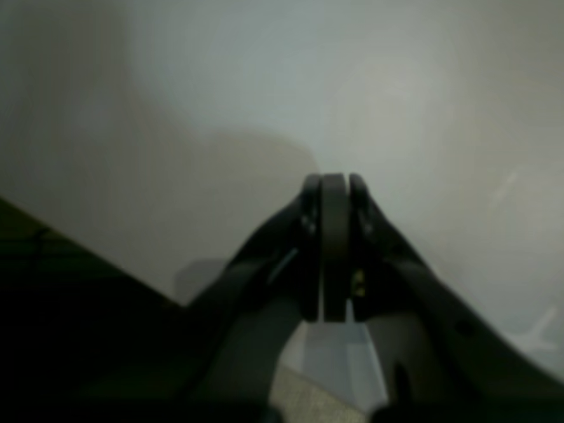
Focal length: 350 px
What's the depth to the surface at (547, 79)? 10.2 centimetres.
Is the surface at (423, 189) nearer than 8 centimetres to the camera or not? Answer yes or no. No.
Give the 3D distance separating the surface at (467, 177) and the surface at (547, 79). 4.1 centimetres.
